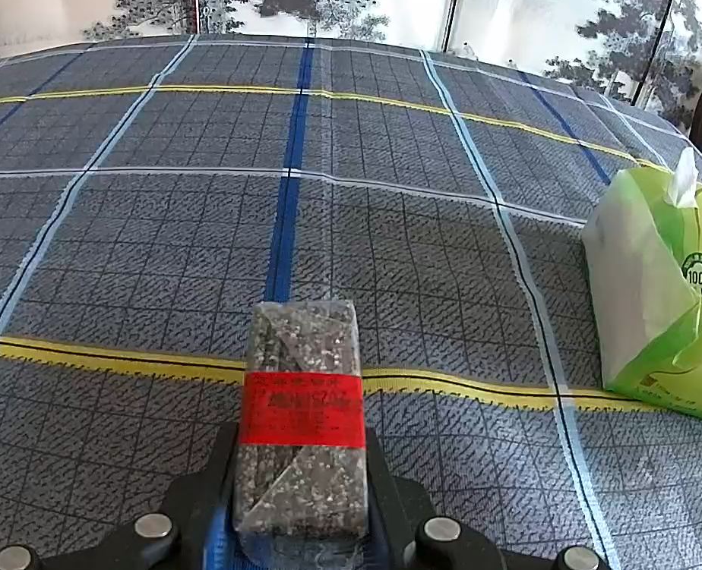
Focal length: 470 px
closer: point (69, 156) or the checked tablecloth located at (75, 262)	The checked tablecloth located at (75, 262)
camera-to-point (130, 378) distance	13.2 cm
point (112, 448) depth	11.5 cm
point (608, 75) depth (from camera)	88.4 cm
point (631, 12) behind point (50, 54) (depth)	42.1 cm
